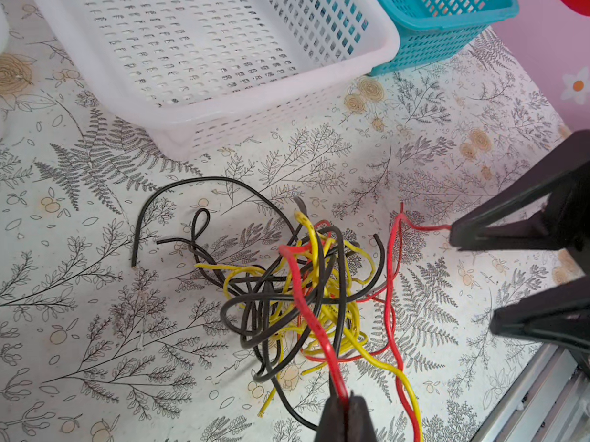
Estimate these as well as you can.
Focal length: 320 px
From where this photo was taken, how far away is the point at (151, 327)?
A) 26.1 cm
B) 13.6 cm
A
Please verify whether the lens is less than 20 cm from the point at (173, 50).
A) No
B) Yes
A
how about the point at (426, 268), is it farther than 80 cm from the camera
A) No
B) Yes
A
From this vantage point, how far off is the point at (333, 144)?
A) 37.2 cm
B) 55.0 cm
A
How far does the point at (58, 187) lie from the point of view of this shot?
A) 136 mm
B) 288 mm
B
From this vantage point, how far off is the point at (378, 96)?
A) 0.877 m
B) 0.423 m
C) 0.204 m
B
